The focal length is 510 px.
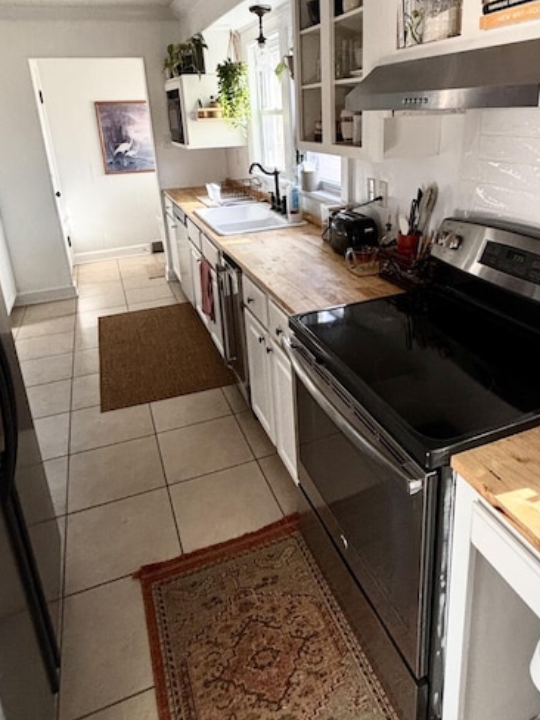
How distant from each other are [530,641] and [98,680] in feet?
4.11

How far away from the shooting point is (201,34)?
11.8 ft

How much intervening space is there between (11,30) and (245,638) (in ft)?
14.8

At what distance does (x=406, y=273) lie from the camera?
1932mm

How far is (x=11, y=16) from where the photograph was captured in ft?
12.4

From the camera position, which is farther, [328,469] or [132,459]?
[132,459]

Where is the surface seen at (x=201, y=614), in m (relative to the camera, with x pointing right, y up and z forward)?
(-0.22, -0.82, 1.92)

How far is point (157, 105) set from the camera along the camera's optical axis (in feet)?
14.3

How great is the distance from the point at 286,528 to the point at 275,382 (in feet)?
1.88

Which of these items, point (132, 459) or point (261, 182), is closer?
point (132, 459)

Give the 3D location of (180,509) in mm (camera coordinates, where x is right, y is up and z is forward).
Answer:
(-368, -601, 2352)

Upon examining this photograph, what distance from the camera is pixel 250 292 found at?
234 cm

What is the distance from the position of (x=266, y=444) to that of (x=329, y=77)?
1.75m

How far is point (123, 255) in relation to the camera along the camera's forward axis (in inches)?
236

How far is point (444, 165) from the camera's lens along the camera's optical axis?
1.80 metres

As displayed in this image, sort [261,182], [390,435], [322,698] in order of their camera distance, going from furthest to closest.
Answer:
[261,182] > [322,698] > [390,435]

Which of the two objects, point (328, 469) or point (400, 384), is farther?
point (328, 469)

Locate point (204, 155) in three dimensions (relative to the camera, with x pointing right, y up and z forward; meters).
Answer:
(-0.62, 1.97, 4.65)

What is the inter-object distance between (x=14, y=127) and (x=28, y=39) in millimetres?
722

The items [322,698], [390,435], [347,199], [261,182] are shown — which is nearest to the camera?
[390,435]

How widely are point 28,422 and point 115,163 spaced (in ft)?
15.0

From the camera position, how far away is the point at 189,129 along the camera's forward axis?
149 inches

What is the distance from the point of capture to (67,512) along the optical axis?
240cm
